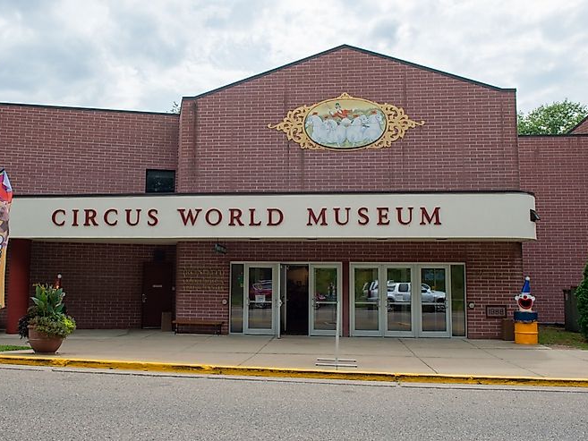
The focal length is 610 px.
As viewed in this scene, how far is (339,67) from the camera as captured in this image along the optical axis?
62.3 feet

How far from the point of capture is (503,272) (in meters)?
17.8

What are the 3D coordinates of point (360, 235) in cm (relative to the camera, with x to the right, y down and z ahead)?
(172, 40, 1600)

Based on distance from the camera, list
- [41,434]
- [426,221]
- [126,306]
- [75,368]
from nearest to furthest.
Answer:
[41,434] → [75,368] → [426,221] → [126,306]

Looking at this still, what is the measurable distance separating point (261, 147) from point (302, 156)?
1.28m

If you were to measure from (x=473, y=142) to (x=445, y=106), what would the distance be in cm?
138

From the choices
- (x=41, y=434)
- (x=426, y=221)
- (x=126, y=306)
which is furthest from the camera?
(x=126, y=306)

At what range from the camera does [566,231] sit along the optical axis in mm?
21482

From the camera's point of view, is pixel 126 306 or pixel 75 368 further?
pixel 126 306

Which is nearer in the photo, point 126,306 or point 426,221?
point 426,221

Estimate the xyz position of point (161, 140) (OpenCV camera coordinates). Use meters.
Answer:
(-4.52, -2.72, 20.67)

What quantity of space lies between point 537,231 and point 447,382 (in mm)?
12311

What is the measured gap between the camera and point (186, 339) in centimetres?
1670

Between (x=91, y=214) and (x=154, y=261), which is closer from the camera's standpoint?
(x=91, y=214)

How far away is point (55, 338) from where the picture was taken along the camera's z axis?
12956 mm

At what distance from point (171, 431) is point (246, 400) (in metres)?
2.15

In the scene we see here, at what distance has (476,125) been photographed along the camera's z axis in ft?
60.6

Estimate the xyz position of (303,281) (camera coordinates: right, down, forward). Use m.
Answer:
(0.29, 1.82, 18.26)

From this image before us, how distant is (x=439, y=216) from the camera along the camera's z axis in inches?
626

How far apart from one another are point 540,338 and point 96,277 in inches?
540

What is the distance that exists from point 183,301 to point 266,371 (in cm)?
705

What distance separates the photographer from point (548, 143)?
22076mm

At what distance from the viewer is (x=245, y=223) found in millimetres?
16257
